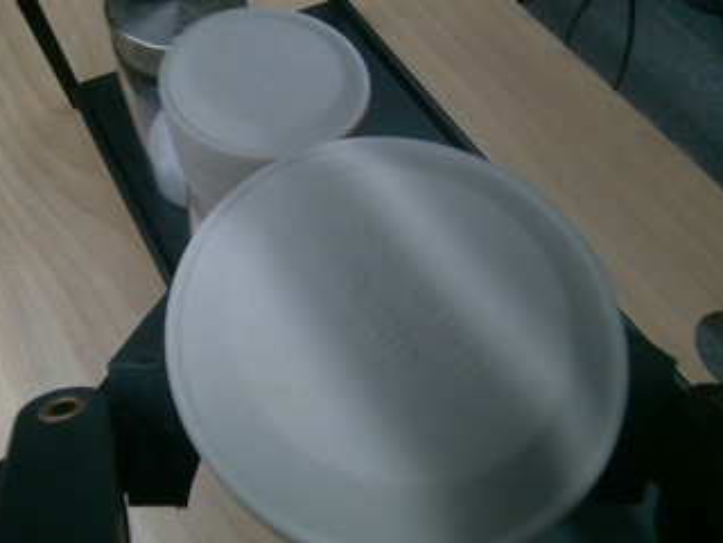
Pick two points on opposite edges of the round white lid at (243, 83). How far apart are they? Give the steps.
True span: about 5.4 cm
Edges: (161, 83), (369, 83)
Span in the image = 369 - 161 = 208 px
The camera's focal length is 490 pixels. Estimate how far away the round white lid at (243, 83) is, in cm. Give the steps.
Depth = focal length * true span / span in the image = 490 * 5.4 / 208 = 12.7 cm
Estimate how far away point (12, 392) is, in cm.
22.7
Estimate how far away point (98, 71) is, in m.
0.320
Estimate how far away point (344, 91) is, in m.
0.128
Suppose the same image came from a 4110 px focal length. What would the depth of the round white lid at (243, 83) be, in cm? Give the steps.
Depth = focal length * true span / span in the image = 4110 * 5.4 / 208 = 106.7 cm
